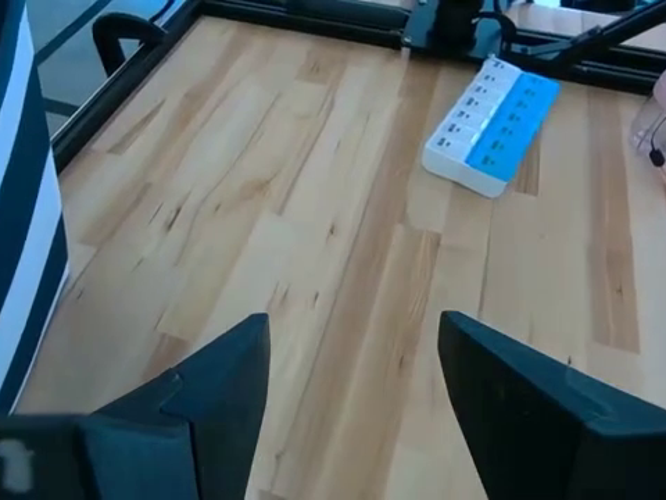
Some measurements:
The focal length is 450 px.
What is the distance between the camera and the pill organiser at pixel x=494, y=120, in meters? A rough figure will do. about 0.49m
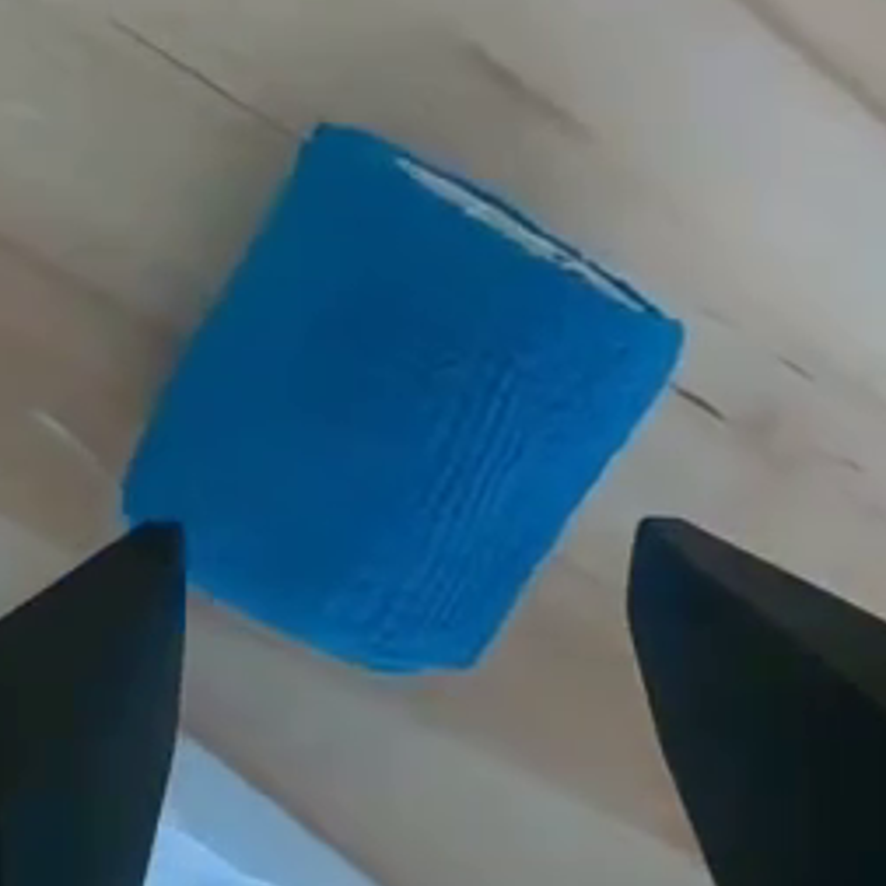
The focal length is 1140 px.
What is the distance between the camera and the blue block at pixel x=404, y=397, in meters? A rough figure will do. about 0.12m
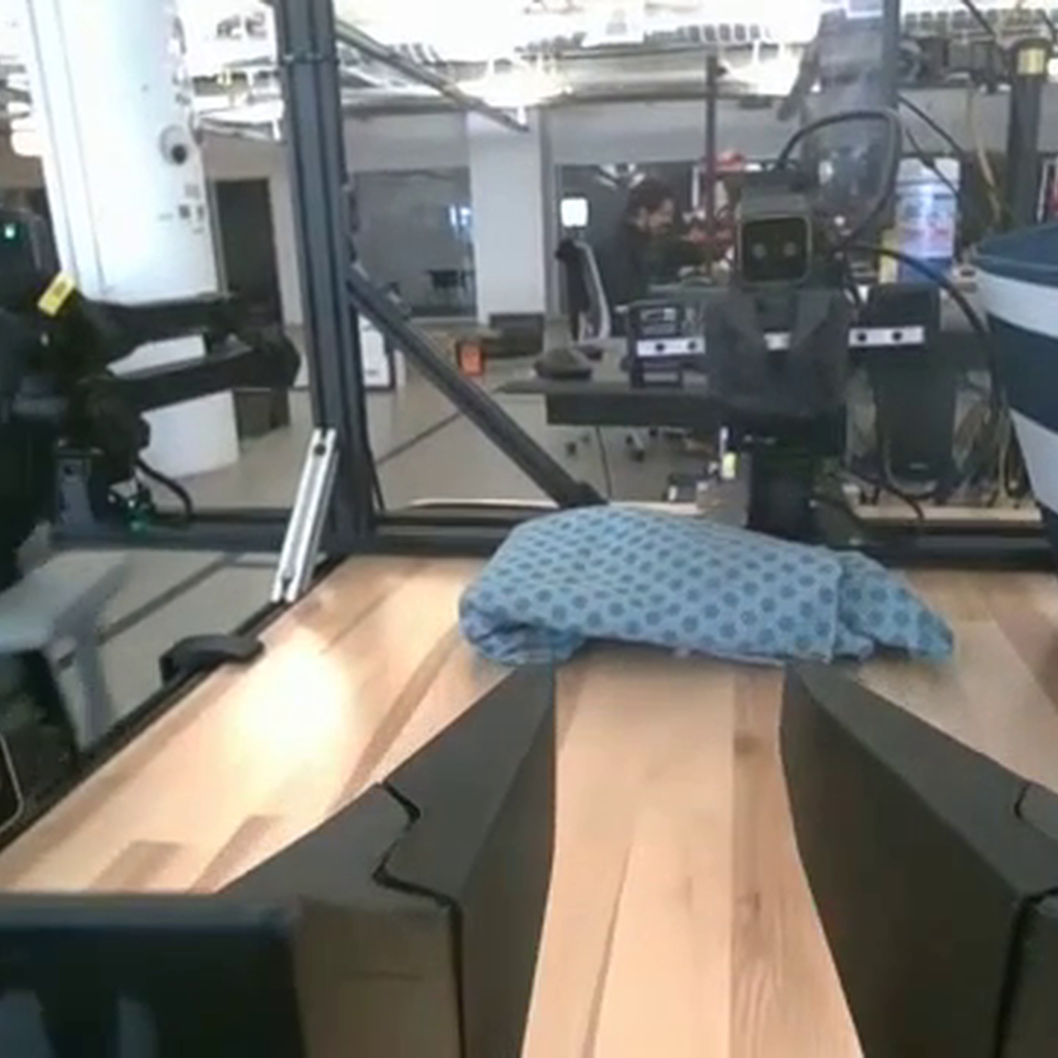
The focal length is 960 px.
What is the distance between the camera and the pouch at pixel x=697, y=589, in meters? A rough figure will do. about 0.59m
